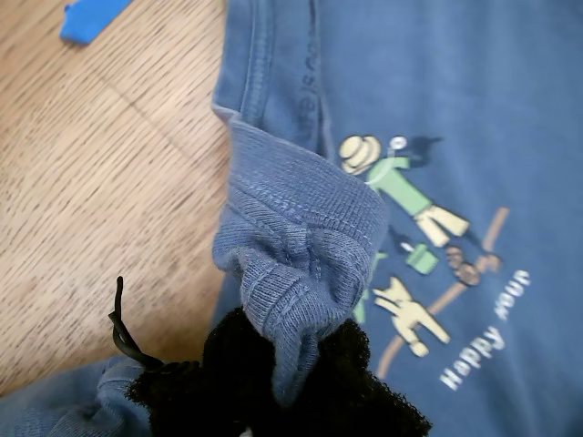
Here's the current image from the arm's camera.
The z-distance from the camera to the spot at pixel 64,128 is 15.4 cm.
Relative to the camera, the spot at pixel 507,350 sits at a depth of 16.2 cm.
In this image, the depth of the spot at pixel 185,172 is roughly 15.9 cm.
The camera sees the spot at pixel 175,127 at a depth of 15.9 cm.
